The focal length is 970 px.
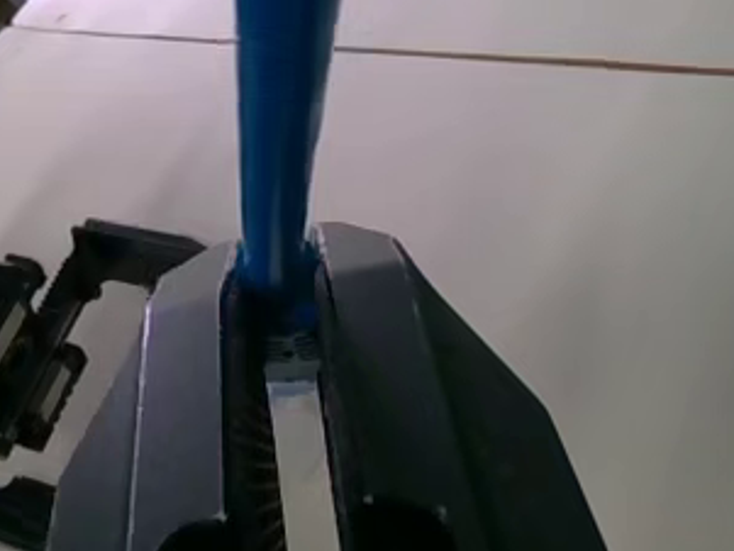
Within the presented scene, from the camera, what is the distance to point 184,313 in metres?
0.085

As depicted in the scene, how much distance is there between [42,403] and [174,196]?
145 mm

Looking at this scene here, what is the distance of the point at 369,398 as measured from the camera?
72 mm

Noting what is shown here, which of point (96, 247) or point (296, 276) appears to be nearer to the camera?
point (296, 276)

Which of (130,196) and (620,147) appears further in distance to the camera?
(130,196)

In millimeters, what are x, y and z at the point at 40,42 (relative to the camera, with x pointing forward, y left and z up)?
(612, 217, 156)

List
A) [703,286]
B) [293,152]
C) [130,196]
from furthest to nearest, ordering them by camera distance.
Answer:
[130,196], [703,286], [293,152]

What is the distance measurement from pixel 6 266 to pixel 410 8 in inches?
7.19

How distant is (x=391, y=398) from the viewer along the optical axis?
72 mm

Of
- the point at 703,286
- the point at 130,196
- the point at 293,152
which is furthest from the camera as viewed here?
the point at 130,196

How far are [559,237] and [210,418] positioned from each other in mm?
202

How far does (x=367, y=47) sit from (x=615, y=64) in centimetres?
10.3

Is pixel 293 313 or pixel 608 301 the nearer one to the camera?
pixel 293 313

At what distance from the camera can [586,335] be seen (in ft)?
0.796

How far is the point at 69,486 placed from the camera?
7.0 cm

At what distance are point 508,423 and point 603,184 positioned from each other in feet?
0.671

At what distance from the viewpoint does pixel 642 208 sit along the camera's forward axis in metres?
0.257

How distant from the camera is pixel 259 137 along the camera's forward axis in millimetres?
70

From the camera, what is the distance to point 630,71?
28.5 cm

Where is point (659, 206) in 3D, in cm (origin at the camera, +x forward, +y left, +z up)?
(25.5, -7.2, 1.8)

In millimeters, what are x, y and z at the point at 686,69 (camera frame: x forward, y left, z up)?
(279, -87, 57)

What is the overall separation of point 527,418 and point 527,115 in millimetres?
232

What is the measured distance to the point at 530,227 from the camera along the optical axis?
0.269 m
